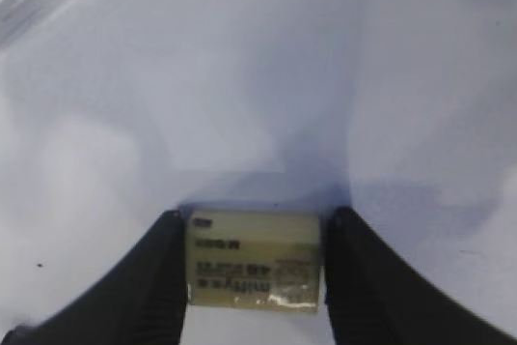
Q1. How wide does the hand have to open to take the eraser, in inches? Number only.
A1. 1.2

